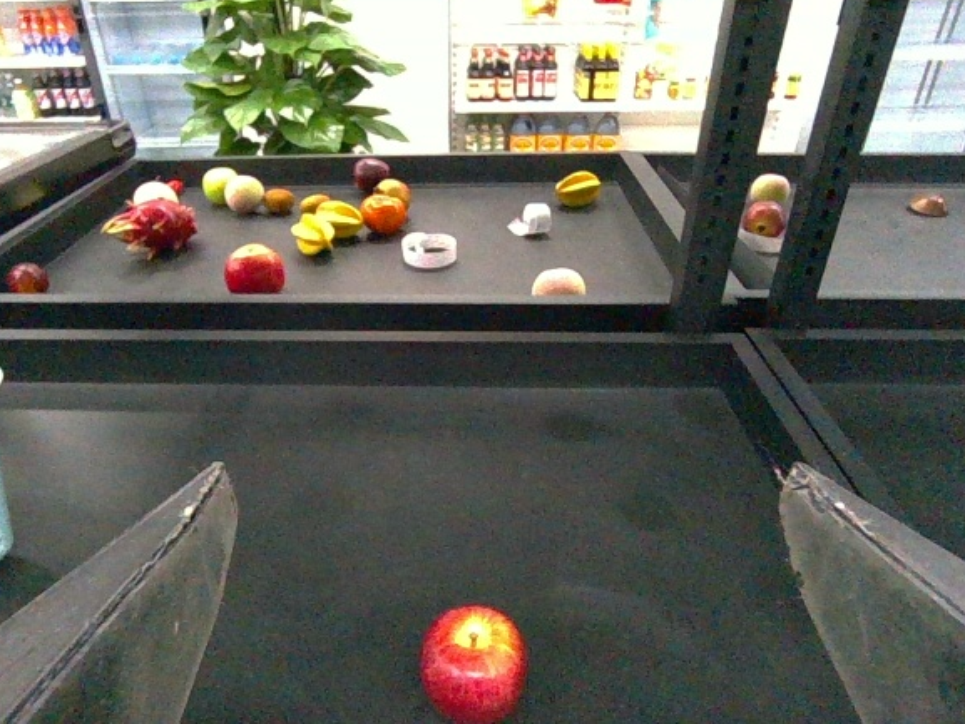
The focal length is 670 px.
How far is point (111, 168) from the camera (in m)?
1.462
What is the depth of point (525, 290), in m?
1.072
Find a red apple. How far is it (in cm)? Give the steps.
Location: (472, 661)
Opposite edges: (420, 664), (527, 664)
Apparent size = 527 - 420 = 107 px
True size ≈ 7.6 cm
Distance from the camera = focal length * true size / apparent size = 670 * 7.6 / 107 = 47.6 cm
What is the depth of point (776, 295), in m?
0.849
